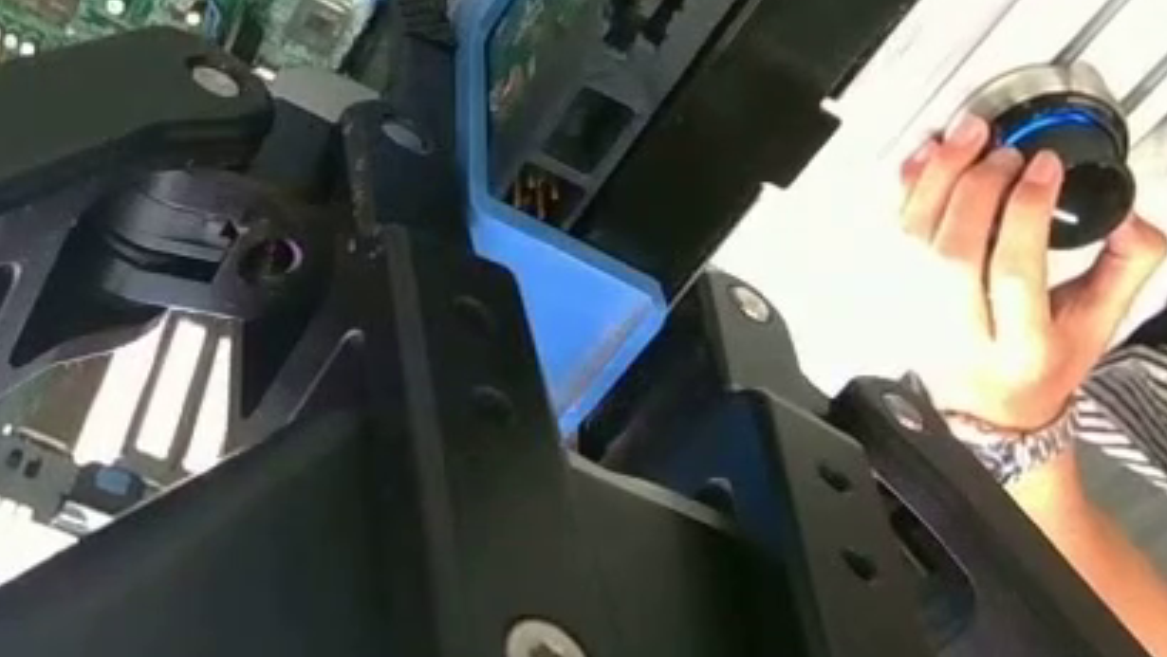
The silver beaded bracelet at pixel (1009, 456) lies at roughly 20.3 inches from the camera.
